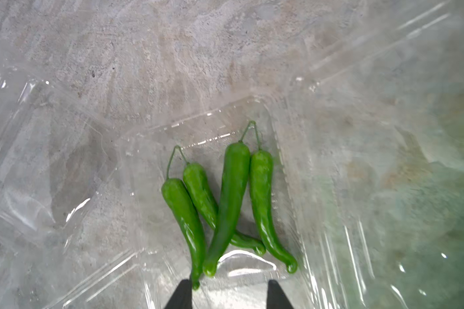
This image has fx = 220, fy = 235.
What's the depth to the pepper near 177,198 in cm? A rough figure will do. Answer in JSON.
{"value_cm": 20}

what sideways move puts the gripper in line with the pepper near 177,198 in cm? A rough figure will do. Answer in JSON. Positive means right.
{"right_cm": -5}

